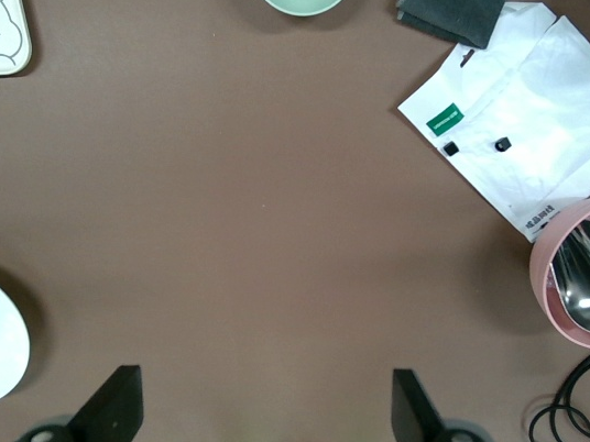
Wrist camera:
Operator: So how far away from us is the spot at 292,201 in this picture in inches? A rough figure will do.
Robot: 22
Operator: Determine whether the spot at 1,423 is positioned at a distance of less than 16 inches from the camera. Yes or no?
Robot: no
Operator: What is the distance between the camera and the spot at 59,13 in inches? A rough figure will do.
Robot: 19
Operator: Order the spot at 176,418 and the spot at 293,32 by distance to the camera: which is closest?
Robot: spot at 293,32
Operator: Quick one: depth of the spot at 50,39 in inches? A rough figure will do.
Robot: 20
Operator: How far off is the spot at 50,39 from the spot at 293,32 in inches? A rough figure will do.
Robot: 11
